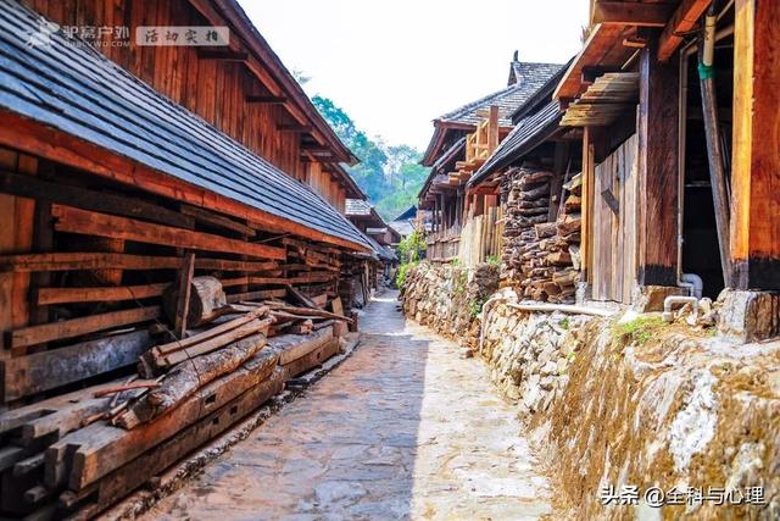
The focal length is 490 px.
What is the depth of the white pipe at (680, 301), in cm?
327.5
